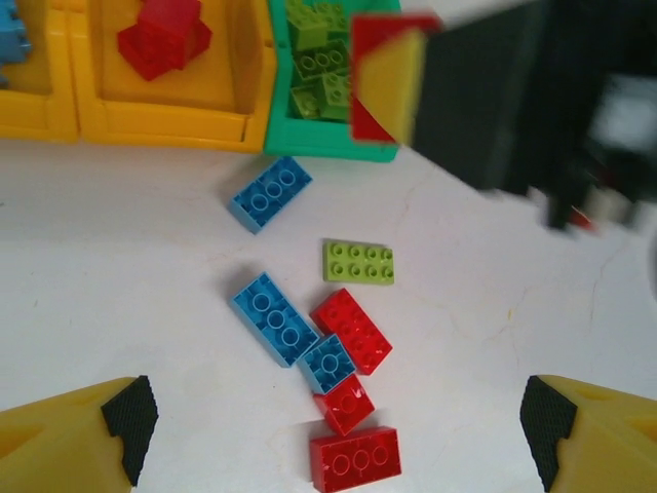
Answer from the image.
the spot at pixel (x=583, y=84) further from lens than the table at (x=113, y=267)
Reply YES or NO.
NO
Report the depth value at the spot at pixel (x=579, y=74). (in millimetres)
116mm
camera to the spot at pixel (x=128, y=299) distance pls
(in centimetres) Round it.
27cm
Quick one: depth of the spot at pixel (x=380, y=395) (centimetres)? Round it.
33cm
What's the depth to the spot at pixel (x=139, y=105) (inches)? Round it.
10in
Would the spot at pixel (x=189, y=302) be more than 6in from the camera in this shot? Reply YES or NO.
YES
